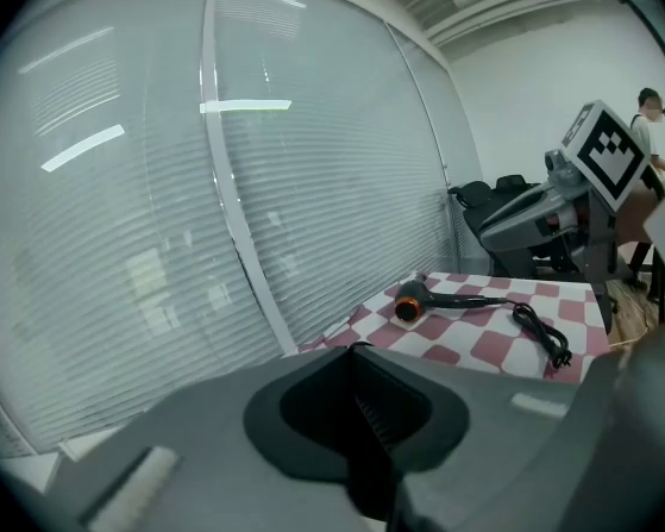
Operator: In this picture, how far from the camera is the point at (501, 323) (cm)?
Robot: 27.6
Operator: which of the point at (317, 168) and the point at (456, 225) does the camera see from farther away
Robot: point at (456, 225)
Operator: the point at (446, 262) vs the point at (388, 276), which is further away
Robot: point at (446, 262)
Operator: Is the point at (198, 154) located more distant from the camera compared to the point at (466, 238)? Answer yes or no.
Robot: No.
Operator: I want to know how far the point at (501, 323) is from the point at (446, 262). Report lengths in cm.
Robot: 71.6
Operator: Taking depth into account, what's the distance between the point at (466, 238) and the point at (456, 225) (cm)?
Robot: 19.1
